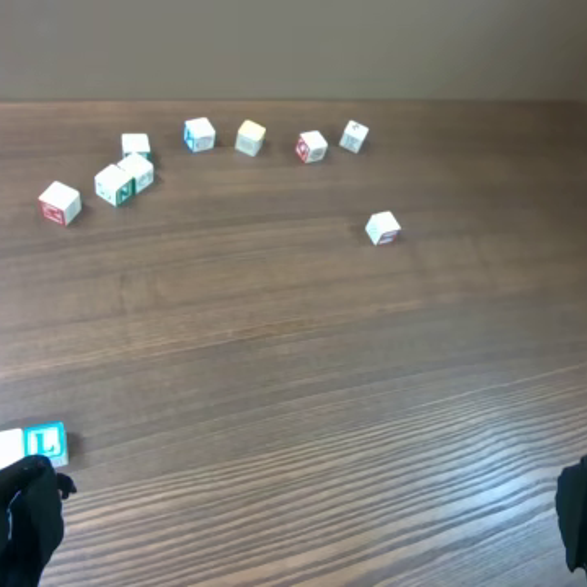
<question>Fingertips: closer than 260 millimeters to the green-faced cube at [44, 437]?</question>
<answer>No</answer>
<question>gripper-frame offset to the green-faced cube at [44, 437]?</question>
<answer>Left: 230 millimeters, then down: 229 millimeters, then forward: 272 millimeters</answer>
